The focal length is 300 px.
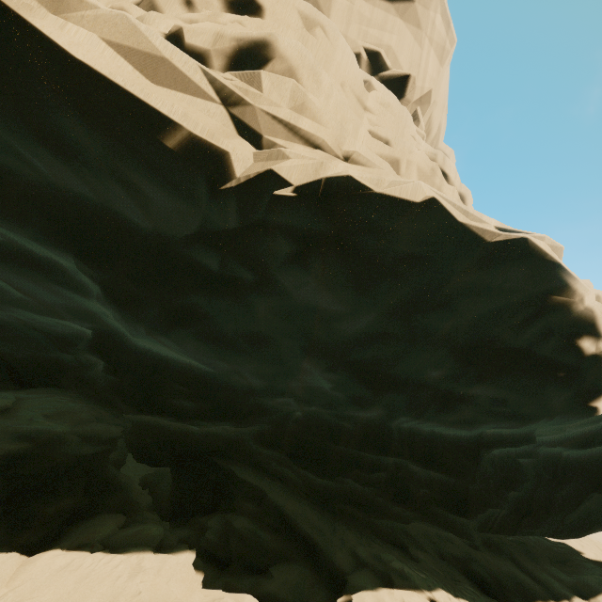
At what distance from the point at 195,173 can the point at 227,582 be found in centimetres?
1044

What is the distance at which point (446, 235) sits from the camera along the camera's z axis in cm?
472

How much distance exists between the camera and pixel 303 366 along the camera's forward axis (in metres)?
7.46

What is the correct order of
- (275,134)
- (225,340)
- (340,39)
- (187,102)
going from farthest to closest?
(340,39) → (225,340) → (275,134) → (187,102)

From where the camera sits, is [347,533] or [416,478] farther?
[347,533]

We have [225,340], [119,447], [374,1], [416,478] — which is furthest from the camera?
[374,1]

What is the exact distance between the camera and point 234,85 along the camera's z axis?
4.83 metres

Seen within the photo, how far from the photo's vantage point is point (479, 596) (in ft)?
31.1

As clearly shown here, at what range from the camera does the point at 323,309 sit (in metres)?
5.70

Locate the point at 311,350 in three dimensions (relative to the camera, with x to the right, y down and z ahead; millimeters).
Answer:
(239, 1091, 6648)

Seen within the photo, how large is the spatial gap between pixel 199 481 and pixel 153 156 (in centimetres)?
1315

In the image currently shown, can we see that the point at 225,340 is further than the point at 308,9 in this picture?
No

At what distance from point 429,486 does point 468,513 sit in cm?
143

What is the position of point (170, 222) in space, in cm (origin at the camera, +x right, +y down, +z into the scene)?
(-227, -137, 525)

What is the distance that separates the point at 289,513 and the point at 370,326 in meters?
8.22

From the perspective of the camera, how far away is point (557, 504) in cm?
1207

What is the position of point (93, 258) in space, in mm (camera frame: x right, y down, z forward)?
(-3701, -764, 5371)

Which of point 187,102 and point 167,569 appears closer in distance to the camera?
point 187,102

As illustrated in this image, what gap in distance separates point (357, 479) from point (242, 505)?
14.1 ft

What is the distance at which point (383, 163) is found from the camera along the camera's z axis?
6410mm

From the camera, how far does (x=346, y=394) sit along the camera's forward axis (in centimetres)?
777

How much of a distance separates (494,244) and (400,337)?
235 cm

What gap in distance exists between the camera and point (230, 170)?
4.46 meters
